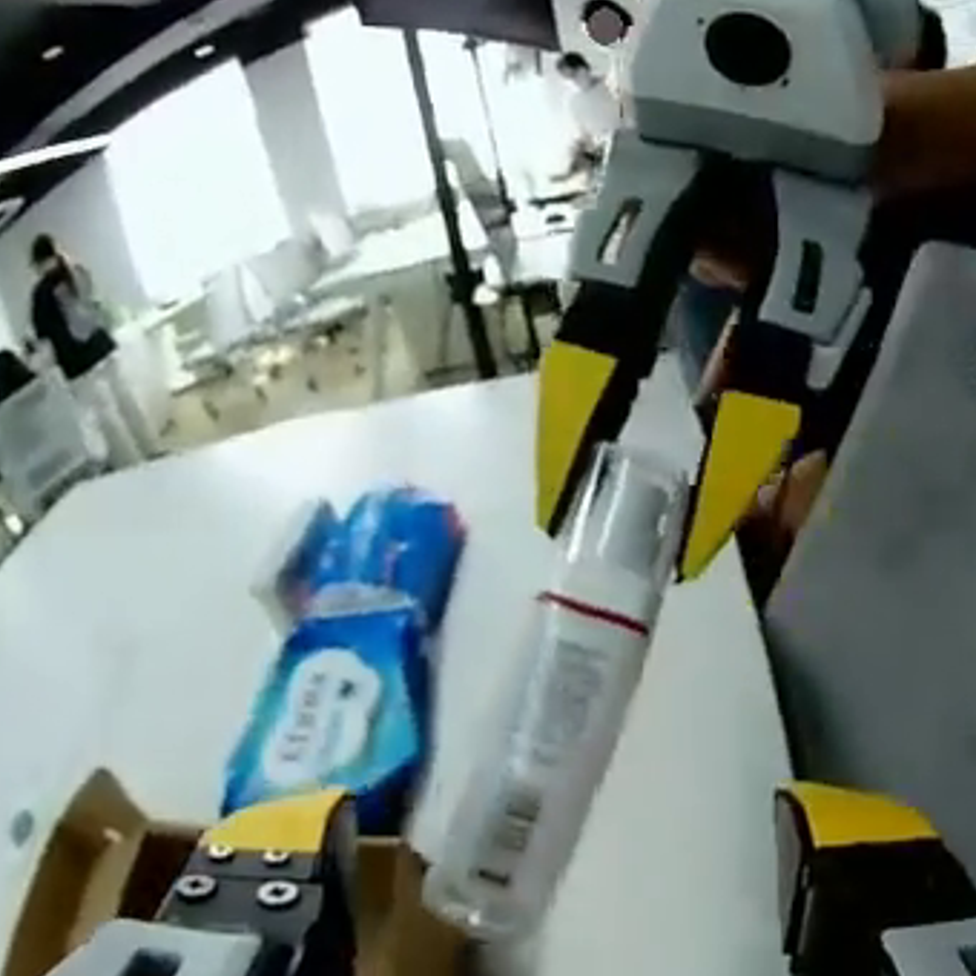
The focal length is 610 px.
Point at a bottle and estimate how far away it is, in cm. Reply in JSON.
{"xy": [515, 825], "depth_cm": 11.8}
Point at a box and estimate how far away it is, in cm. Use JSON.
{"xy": [101, 848], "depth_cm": 25.5}
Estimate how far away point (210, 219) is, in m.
4.092
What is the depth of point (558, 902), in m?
0.263
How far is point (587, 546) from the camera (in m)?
0.138
